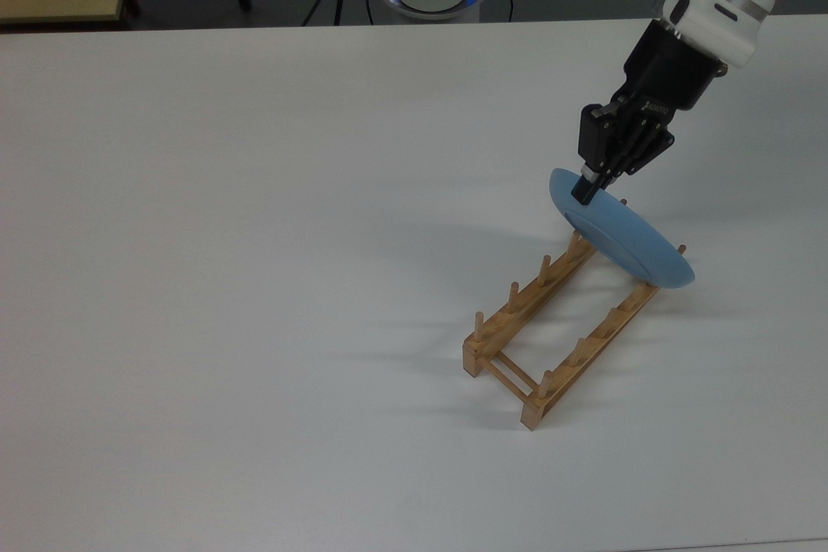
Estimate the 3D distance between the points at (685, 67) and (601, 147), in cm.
9.9
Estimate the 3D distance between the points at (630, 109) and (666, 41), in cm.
6.4
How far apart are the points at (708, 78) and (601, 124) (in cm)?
10.2
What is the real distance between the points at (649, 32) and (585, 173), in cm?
14.1
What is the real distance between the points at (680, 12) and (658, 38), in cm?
4.9
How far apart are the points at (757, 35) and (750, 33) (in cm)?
1.0
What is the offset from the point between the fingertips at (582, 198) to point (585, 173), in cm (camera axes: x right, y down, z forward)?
0.0, -2.2, -2.3
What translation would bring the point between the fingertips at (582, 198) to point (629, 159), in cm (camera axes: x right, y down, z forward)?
4.3, -3.6, -2.5
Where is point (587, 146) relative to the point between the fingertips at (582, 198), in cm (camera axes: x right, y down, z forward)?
-0.1, -4.5, -4.3
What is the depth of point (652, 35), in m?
0.594
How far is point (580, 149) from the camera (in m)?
0.649
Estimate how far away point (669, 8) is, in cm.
56.8
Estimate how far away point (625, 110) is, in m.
0.611
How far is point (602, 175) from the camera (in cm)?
66.3
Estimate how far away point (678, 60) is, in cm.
58.4
